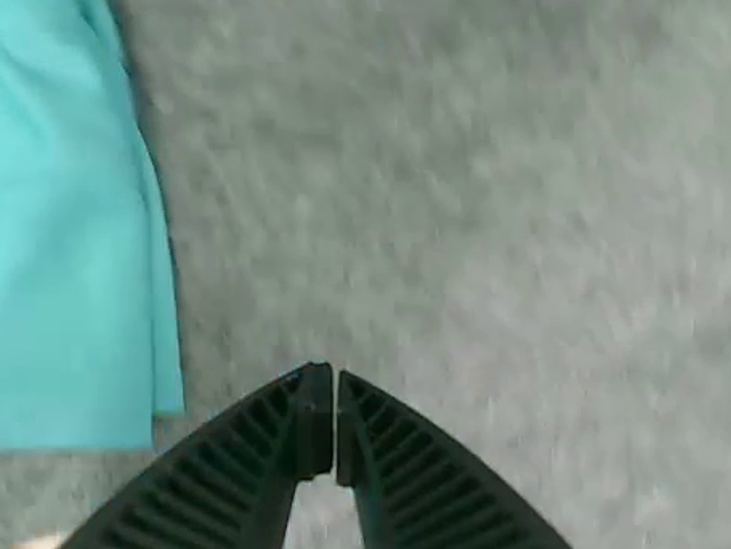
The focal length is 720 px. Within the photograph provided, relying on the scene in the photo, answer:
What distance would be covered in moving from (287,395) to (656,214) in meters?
0.19

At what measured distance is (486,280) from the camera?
0.26 meters

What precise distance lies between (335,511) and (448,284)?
0.316 feet

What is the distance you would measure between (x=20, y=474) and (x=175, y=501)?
7.77 inches

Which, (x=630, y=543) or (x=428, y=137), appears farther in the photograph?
(x=630, y=543)

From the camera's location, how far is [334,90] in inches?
9.62

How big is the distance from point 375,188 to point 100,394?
12.0 centimetres

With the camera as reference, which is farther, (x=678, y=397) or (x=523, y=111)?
(x=678, y=397)

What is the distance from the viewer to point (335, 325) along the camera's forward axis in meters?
0.26

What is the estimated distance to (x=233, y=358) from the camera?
0.26 m

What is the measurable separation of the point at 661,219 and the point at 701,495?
11.7cm

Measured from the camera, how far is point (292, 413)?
119mm

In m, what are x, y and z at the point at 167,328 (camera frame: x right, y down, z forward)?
(-0.069, 0.019, 0.255)

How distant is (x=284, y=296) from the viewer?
0.26m

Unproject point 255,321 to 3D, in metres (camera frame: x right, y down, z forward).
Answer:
(-0.039, 0.017, 0.258)

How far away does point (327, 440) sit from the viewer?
4.89 inches

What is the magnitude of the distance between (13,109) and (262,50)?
0.267 feet

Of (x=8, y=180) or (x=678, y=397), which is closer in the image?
(x=8, y=180)

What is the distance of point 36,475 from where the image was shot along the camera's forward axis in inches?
10.29

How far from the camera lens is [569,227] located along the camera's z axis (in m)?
0.26

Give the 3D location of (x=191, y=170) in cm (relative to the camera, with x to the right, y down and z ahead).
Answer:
(-5.9, -3.5, 24.5)
